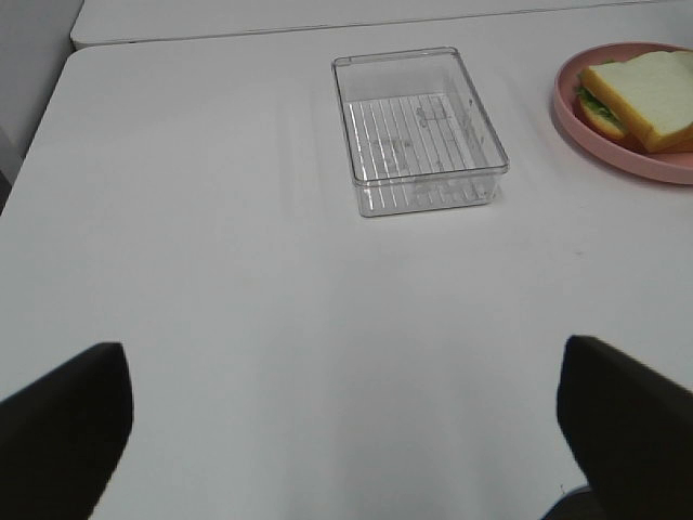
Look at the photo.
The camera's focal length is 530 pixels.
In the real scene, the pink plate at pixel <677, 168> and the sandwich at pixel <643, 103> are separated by 7.3 cm, point to point.
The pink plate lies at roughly 47.2 cm from the camera.
